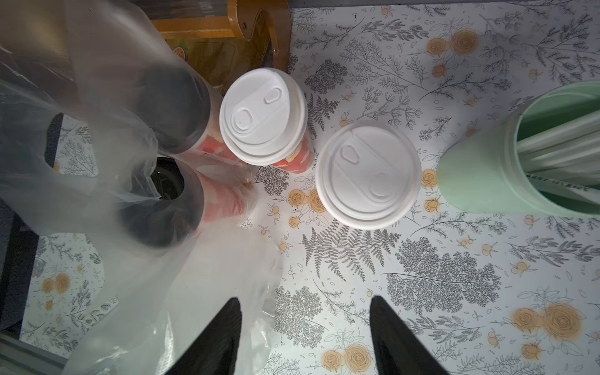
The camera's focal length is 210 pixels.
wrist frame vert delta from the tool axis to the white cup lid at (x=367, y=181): 16 millimeters up
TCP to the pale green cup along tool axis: 143 millimeters
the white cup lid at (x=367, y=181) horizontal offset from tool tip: 52 millimeters right
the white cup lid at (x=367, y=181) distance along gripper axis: 96 millimeters
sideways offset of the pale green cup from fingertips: 193 millimeters right
